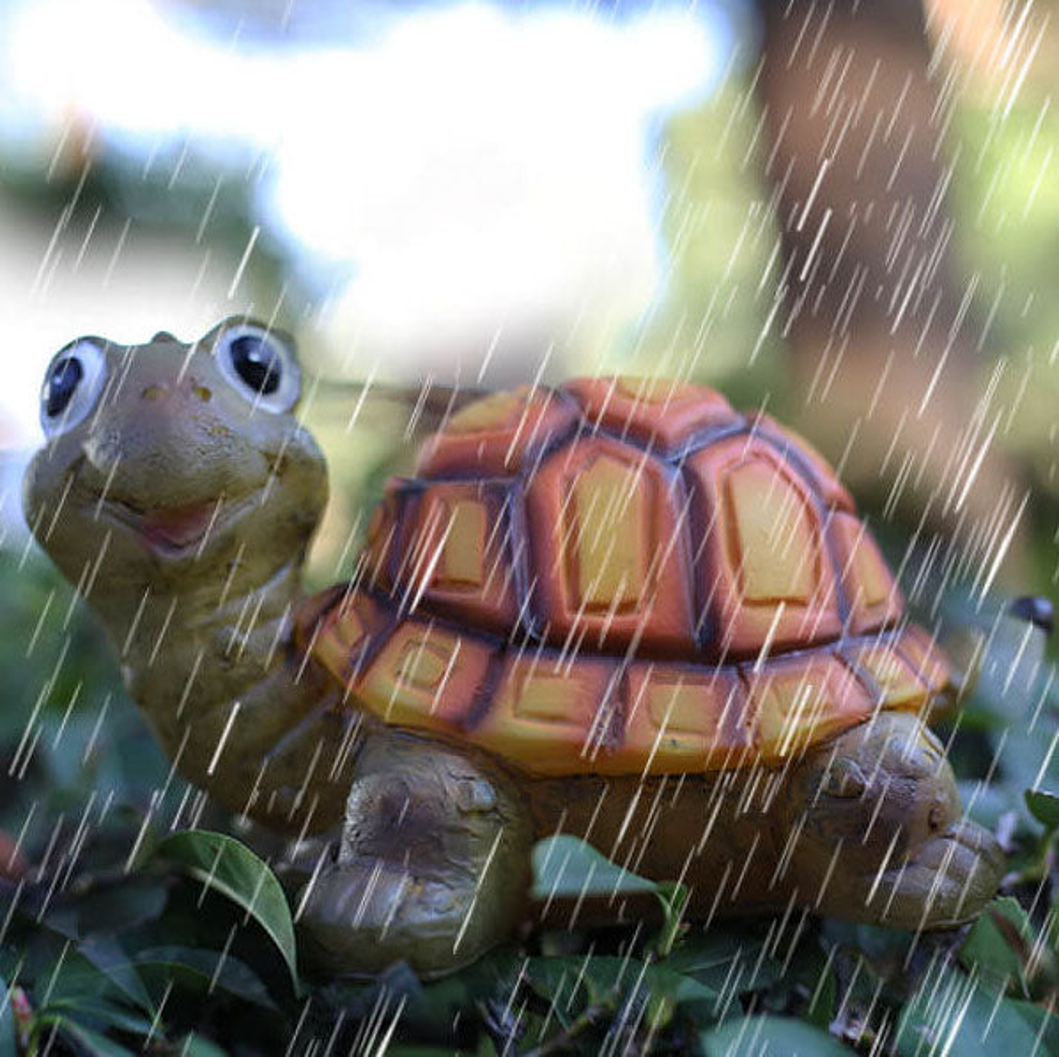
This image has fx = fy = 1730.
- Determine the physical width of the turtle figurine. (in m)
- Around 0.14 metres.
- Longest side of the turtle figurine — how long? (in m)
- Around 0.23 metres.
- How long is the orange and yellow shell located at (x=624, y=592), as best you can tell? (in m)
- Around 0.13 metres.
